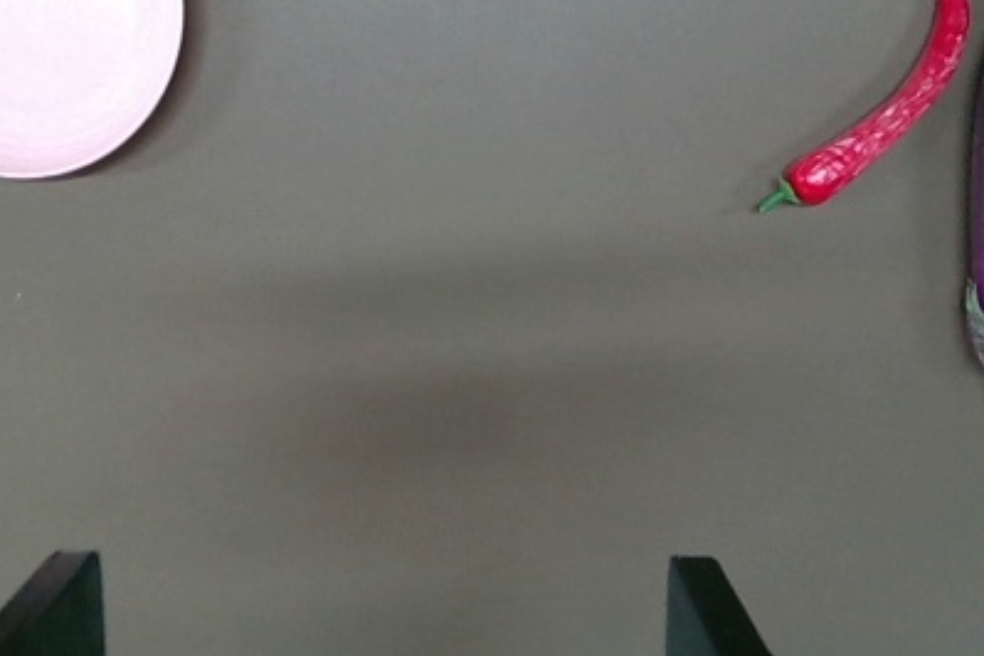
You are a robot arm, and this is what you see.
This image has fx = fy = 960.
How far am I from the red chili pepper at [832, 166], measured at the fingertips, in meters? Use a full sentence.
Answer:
The distance from the fingertips to the red chili pepper at [832, 166] is 0.435 meters.
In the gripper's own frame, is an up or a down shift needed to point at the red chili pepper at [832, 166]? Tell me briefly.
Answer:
Go up.
